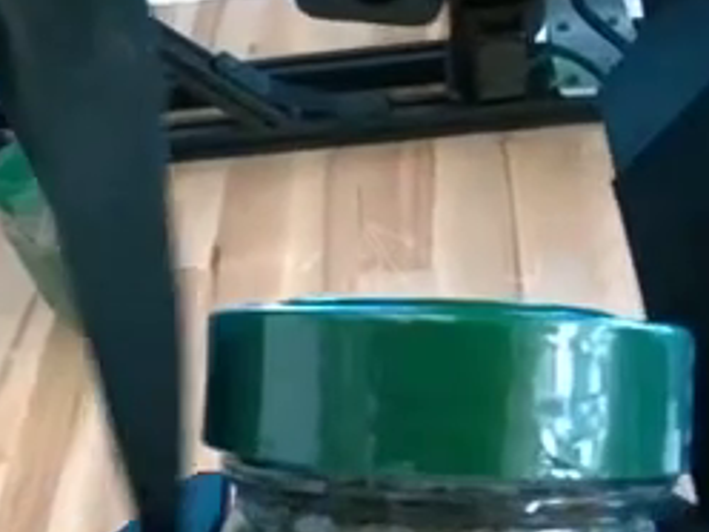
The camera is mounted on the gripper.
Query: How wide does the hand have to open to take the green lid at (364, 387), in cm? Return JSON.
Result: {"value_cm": 1.3}
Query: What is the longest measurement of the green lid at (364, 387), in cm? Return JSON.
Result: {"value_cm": 4.2}
